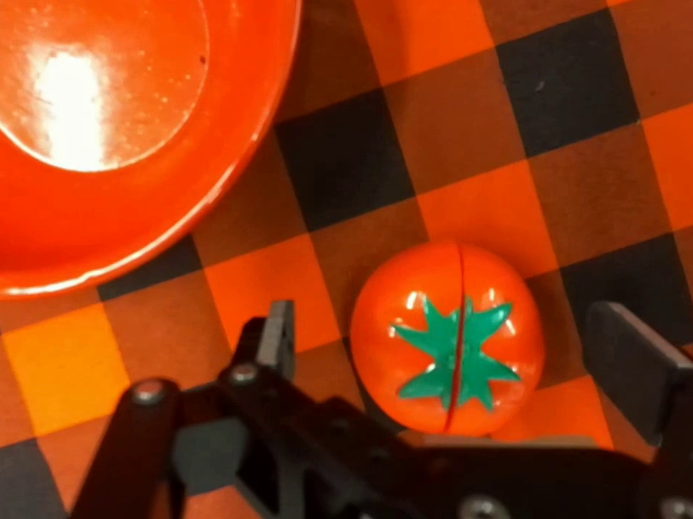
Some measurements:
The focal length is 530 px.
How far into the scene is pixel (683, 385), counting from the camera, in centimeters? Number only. 11.7
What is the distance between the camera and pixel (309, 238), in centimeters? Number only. 19.0
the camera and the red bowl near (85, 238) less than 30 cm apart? yes
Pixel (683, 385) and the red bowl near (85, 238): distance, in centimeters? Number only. 16.7
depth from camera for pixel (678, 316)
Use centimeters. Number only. 18.9
